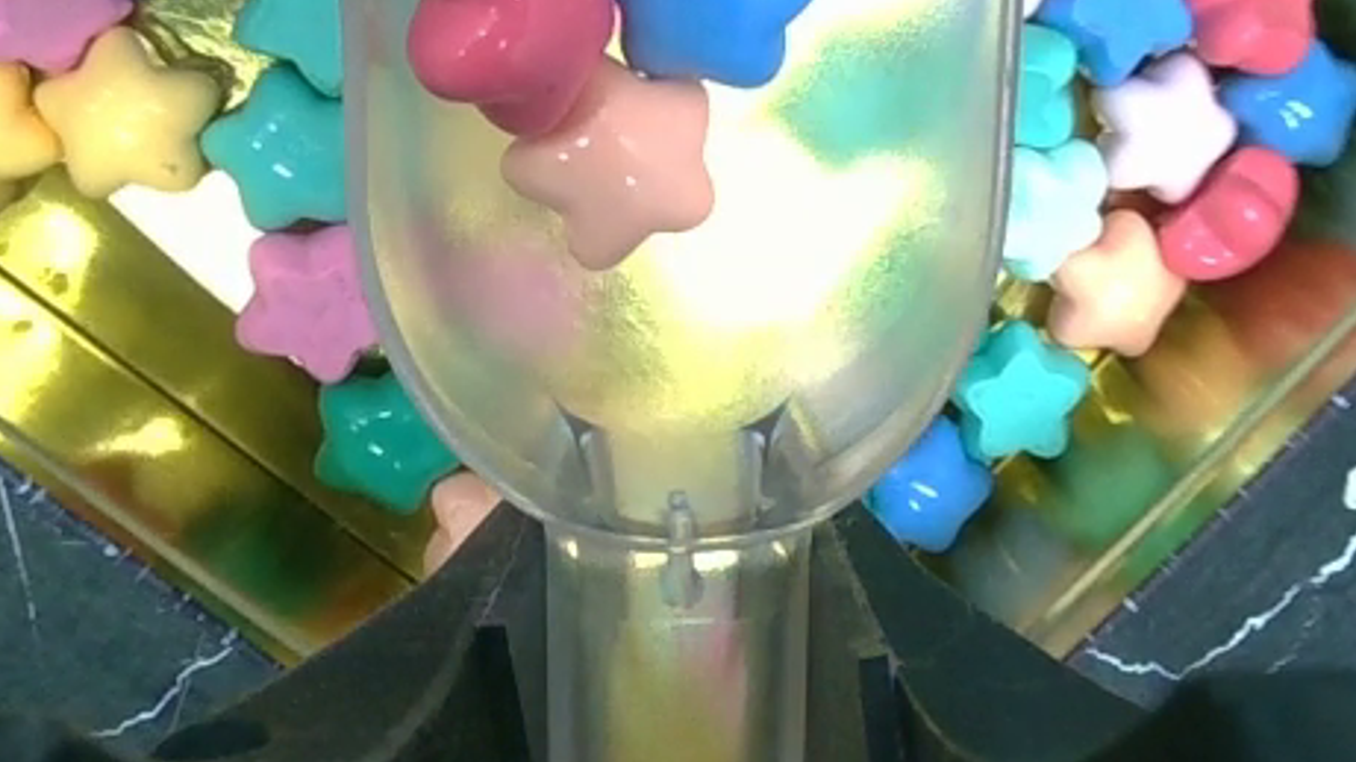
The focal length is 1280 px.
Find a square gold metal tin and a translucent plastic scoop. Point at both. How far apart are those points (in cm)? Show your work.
Square gold metal tin: pixel (25, 313), depth: about 17.7 cm
Translucent plastic scoop: pixel (683, 395), depth: about 11.0 cm
Difference across the image: about 9.3 cm
Depth difference = 17.7 - 11.0 = 6.7 cm
Total distance = sqrt(difference across the image^2 + depth difference^2) = sqrt(9.3^2 + 6.7^2) = 11.5 cm
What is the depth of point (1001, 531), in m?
0.214
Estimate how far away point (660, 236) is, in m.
0.106
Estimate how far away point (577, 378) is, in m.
0.109
